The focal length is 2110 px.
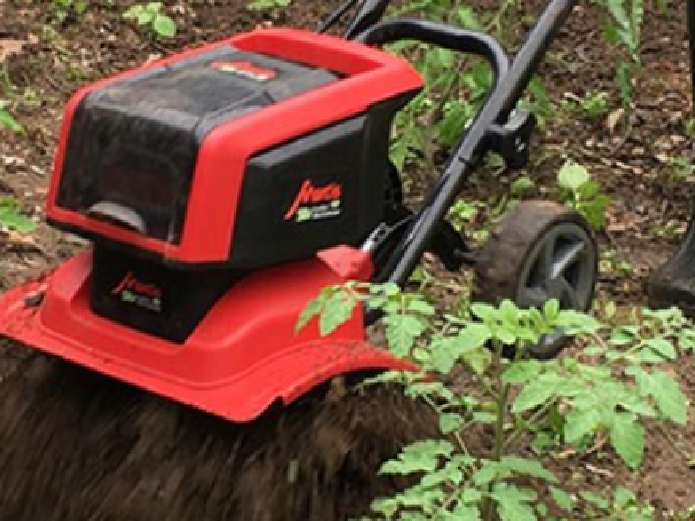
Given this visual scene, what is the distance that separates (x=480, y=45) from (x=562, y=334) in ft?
1.26

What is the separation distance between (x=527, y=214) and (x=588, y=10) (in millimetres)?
1774

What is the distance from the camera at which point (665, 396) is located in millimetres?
2125

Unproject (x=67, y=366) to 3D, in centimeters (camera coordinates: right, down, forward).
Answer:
(-33, 13, 250)

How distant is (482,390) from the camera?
9.28 feet

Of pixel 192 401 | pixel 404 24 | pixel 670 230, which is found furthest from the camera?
pixel 670 230

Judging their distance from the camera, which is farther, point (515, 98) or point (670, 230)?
point (670, 230)

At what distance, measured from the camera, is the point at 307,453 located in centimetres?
240

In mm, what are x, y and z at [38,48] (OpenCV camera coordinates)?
(-594, -408, 4071)

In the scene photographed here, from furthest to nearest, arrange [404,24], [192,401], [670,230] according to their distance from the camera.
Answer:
[670,230]
[404,24]
[192,401]

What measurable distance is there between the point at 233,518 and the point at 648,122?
1.79 m

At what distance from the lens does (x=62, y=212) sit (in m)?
2.40

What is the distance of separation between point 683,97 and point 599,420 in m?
2.04

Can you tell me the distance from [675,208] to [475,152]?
108 cm

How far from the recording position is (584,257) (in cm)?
281

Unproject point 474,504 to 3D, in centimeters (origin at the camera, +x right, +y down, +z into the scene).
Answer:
(13, 25, 218)

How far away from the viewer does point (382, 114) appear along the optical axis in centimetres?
250

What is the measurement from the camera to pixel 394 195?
270 cm

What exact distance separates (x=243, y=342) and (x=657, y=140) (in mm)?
1731

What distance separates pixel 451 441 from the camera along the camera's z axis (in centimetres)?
265

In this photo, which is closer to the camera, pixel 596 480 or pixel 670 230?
pixel 596 480

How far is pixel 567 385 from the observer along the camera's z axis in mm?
2131

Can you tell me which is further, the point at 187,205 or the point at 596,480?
the point at 596,480
